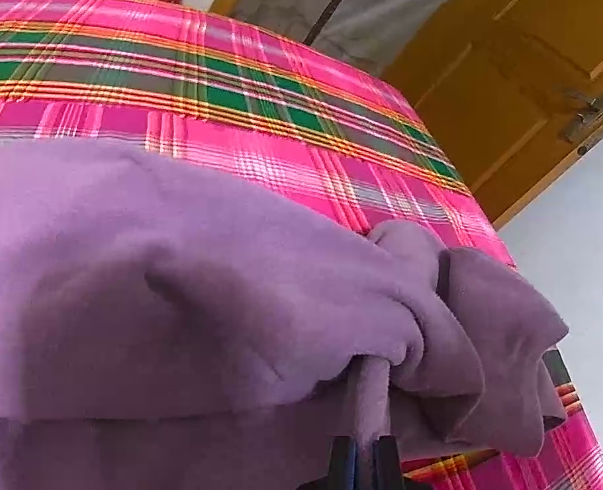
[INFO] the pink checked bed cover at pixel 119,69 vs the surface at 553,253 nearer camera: pink checked bed cover at pixel 119,69
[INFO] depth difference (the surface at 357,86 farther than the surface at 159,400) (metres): 0.415
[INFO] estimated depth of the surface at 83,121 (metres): 0.237
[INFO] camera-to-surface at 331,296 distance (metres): 0.145
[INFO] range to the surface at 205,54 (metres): 0.391
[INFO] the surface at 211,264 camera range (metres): 0.148
